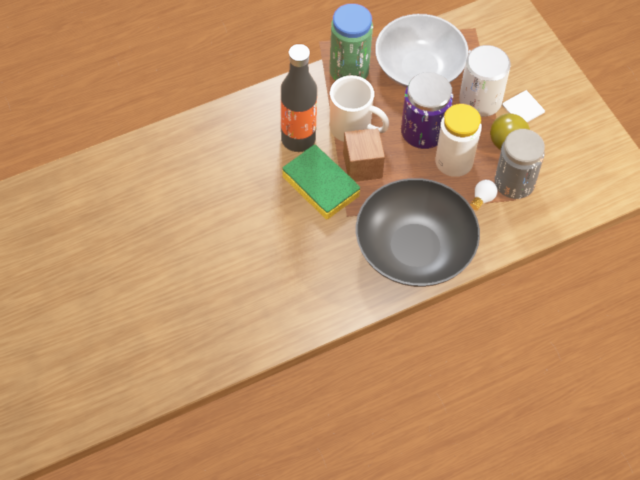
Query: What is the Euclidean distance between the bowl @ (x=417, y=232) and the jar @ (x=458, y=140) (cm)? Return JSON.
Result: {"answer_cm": 16}
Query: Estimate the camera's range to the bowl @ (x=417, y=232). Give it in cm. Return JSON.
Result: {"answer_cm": 214}
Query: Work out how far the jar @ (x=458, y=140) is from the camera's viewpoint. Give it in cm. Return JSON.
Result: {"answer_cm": 211}
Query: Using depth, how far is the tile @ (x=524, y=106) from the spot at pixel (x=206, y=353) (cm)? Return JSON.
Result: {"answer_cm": 71}
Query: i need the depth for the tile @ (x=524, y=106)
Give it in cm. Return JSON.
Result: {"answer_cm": 227}
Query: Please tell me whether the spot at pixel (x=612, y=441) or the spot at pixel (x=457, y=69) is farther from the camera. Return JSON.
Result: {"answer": "spot at pixel (x=612, y=441)"}
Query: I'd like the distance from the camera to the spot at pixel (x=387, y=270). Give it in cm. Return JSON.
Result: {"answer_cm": 209}
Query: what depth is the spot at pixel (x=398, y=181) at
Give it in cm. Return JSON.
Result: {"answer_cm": 213}
